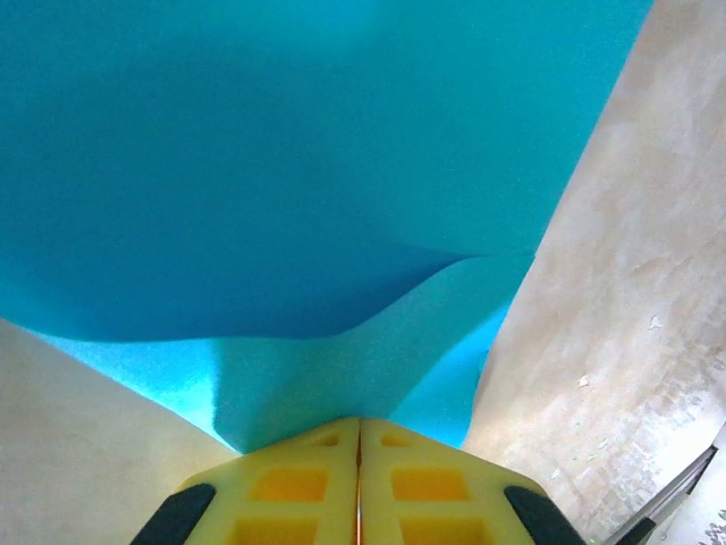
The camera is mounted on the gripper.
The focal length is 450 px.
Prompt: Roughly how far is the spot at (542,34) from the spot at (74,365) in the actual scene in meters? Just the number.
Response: 0.087

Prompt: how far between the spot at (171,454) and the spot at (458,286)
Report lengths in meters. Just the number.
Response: 0.060

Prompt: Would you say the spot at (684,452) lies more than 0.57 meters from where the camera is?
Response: No

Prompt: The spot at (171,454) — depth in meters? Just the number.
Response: 0.068

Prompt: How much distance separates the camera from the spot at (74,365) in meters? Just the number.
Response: 0.054

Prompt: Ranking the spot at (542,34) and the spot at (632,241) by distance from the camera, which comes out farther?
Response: spot at (632,241)

